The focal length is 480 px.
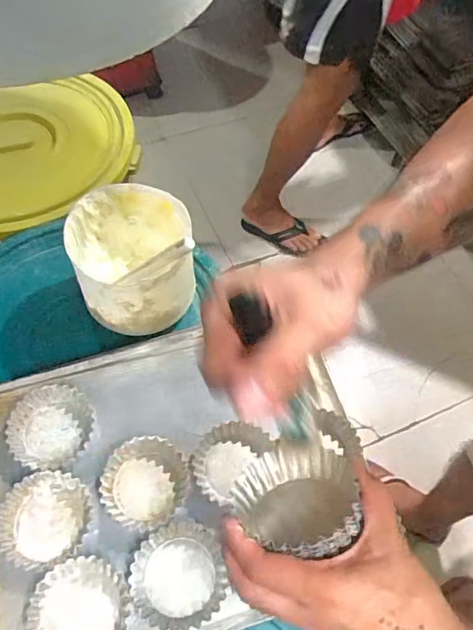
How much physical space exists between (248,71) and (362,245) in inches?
74.19

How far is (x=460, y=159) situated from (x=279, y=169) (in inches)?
37.49

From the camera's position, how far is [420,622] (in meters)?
0.287

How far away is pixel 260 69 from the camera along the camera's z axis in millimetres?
1945

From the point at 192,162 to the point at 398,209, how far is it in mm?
1354

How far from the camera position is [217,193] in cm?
163.1

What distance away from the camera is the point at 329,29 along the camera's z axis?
903 millimetres

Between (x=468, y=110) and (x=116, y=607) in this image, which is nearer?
(x=468, y=110)

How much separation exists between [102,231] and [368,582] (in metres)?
0.538

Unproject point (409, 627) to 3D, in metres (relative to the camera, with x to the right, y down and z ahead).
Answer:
(0.104, 0.188, 0.287)

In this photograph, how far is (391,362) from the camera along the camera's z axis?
1.270m

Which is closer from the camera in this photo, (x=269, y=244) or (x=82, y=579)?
(x=82, y=579)

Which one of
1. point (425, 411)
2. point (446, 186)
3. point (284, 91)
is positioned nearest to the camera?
point (446, 186)

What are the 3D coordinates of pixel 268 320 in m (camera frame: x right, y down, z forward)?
(0.017, 0.003, 0.247)

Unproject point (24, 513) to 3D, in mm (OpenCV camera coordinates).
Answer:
(-234, 218, 525)

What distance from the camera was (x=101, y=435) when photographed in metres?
0.575

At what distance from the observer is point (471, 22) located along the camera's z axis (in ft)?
3.485

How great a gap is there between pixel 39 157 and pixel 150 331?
15.42 inches

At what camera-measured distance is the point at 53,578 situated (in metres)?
0.490

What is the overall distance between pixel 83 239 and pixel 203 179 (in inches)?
40.63

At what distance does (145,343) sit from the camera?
0.644m

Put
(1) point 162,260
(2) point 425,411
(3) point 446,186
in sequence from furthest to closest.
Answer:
(2) point 425,411
(1) point 162,260
(3) point 446,186
